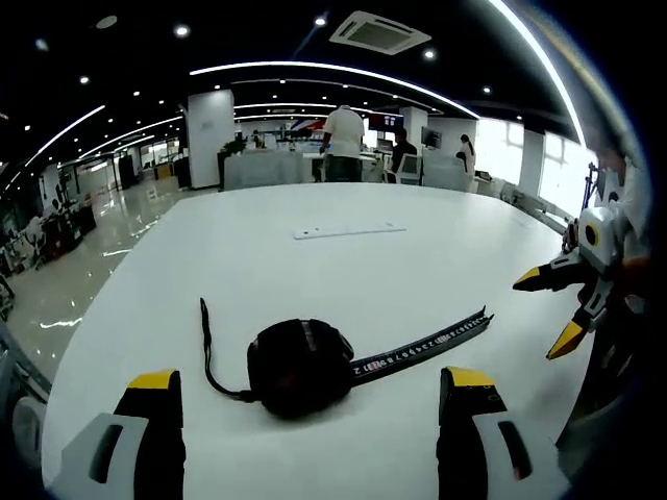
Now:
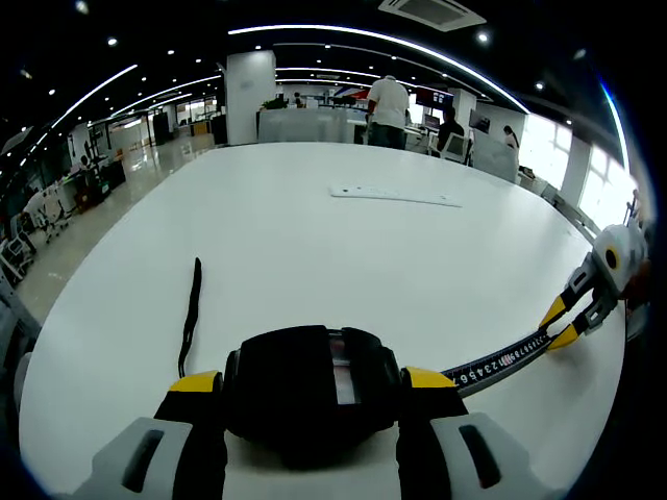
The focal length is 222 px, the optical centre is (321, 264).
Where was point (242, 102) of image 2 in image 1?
[203, 143]
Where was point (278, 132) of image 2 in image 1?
[240, 176]
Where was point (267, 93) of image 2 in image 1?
[227, 133]
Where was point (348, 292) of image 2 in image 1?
[316, 310]
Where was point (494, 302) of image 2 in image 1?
[433, 301]
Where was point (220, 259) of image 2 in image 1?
[218, 298]
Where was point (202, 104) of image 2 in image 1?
[165, 146]
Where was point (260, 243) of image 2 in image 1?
[246, 283]
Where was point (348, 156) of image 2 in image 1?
[307, 197]
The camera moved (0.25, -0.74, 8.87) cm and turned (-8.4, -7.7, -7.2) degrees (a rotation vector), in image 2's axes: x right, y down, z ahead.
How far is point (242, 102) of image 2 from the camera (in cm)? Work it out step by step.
Same point in image 1: (203, 143)
Lens distortion: too large to triangulate
Estimated depth ≈ 390.5 cm
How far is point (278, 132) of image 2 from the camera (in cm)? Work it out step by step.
Same point in image 1: (240, 176)
Lens distortion: too large to triangulate
Estimated depth ≈ 105.2 cm
